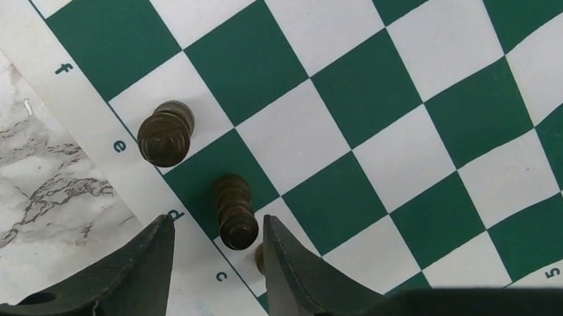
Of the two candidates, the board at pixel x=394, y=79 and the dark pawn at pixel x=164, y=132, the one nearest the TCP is the dark pawn.
